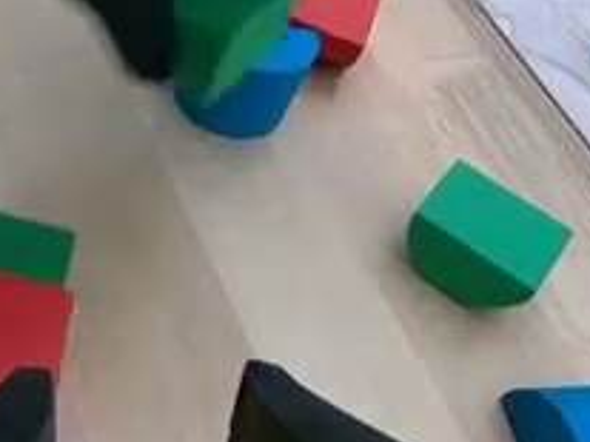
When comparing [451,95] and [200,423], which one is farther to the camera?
[451,95]

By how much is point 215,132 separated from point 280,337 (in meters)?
0.07

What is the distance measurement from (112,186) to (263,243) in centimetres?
4.7

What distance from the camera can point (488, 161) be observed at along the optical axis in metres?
0.33

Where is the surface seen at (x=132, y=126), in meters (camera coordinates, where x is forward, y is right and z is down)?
(0.284, -0.050, -0.029)

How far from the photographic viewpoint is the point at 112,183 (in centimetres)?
26.9

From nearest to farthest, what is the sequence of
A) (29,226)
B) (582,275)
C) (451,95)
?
(29,226) < (582,275) < (451,95)

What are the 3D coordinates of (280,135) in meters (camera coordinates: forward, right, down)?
(0.304, -0.006, -0.027)

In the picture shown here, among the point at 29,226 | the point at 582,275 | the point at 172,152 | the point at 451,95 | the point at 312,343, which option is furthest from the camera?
the point at 451,95

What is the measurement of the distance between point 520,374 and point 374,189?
6.9 cm

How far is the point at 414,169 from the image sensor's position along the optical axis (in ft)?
1.03

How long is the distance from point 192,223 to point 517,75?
150 mm

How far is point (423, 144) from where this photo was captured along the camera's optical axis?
32.4 cm

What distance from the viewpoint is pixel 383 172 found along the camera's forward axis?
309 millimetres

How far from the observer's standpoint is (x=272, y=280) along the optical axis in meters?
0.27

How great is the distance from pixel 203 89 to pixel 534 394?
0.391 ft

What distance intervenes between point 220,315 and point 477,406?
7.3cm

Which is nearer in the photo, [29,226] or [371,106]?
[29,226]

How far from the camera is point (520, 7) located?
0.39 m

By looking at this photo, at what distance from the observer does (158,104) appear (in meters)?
0.29

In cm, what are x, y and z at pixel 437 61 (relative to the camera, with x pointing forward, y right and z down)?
(35.2, 4.8, -5.7)

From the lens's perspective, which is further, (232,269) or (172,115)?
(172,115)

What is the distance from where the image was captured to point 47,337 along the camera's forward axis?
8.40 inches
